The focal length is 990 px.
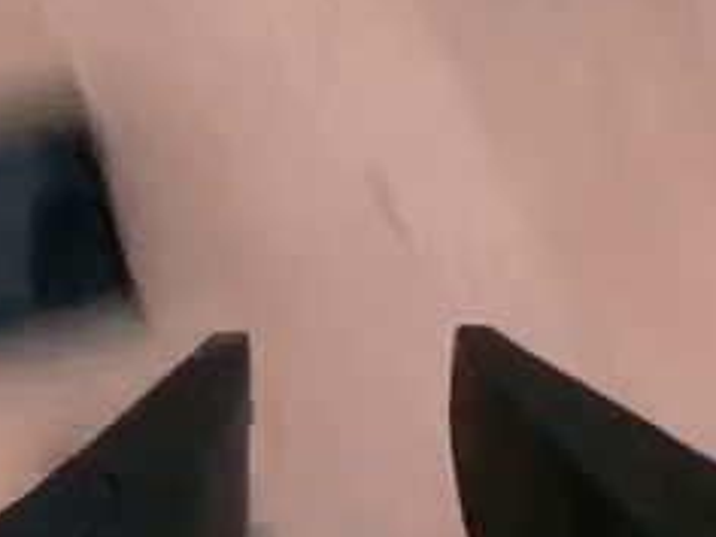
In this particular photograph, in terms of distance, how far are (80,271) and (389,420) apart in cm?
10.0

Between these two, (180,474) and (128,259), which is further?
(128,259)

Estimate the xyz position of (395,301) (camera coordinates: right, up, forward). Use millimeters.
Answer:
(10, -9, 290)

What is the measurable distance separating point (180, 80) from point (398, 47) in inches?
2.47

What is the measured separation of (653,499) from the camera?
0.071 m

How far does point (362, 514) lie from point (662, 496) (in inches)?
9.24

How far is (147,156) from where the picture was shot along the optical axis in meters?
0.271

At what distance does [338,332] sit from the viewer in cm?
28.8

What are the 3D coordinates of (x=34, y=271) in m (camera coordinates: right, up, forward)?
(-0.088, -0.001, 0.261)

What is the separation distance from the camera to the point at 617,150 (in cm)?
29.6

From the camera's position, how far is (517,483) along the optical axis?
0.086 metres

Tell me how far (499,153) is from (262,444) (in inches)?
4.28

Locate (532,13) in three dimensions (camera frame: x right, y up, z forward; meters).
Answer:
(0.049, 0.073, 0.285)

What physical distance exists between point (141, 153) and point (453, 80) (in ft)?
0.300

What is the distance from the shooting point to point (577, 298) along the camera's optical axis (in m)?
0.300

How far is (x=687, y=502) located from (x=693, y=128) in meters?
0.248

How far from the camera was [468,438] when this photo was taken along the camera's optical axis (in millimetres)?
97

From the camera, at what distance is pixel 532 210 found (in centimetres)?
29.4

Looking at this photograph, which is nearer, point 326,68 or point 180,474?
point 180,474

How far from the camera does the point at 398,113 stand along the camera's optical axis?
0.925 ft
